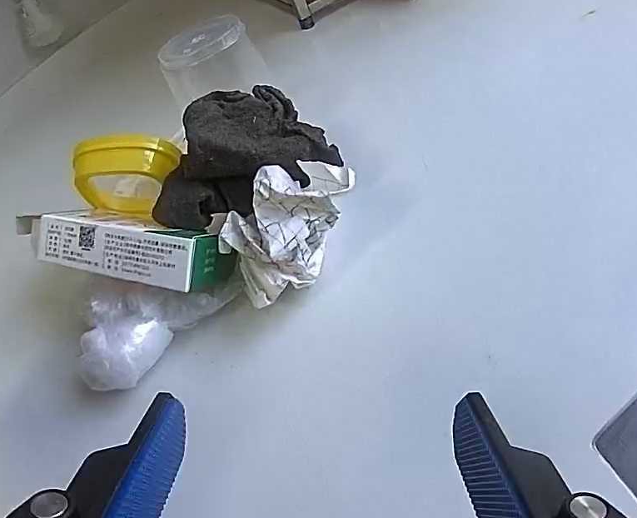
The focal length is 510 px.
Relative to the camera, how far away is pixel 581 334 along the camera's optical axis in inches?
7.85

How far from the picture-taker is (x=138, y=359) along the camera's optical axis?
23.5cm

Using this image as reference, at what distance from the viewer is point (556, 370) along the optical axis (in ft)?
0.640

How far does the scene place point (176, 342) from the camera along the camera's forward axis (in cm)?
26.1

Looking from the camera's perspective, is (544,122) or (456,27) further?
(456,27)

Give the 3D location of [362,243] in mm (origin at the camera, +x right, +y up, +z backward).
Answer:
(23, 8, -262)

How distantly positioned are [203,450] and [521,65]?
0.987 ft

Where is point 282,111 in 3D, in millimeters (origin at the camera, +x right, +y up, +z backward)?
(-18, 74, -249)

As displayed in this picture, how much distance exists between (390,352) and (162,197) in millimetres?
131

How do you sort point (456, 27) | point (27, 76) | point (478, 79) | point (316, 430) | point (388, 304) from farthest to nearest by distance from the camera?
point (27, 76) → point (456, 27) → point (478, 79) → point (388, 304) → point (316, 430)

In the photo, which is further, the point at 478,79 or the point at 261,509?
the point at 478,79

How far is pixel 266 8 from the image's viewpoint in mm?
457

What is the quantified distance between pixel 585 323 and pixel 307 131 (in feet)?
0.506

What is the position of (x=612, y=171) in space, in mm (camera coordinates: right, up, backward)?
(158, 49, -240)

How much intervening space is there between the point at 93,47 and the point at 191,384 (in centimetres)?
45.4

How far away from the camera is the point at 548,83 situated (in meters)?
0.289

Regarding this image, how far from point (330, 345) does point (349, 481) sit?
65 millimetres

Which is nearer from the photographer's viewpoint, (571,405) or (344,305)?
(571,405)

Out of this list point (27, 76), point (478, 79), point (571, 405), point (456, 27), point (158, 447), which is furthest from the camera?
point (27, 76)

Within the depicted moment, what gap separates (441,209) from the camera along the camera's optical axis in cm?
25.9

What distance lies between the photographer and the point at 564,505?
7.2 centimetres

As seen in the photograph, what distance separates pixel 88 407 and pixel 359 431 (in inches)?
6.03

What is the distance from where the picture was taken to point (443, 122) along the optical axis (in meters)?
0.294
